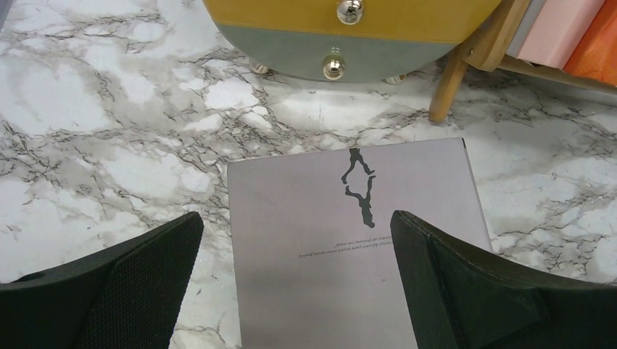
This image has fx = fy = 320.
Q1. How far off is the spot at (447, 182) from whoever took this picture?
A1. 226 mm from the camera.

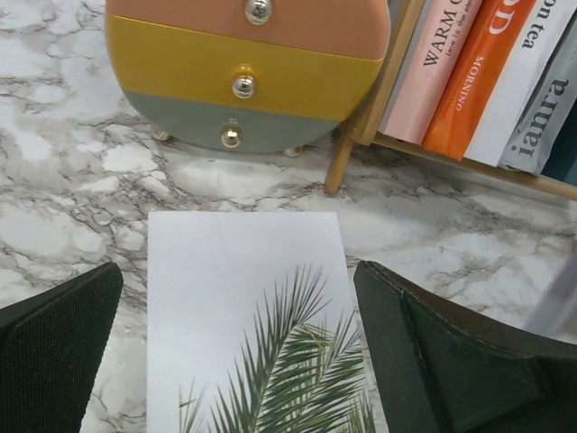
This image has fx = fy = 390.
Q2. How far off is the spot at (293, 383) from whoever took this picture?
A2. 303 mm from the camera.

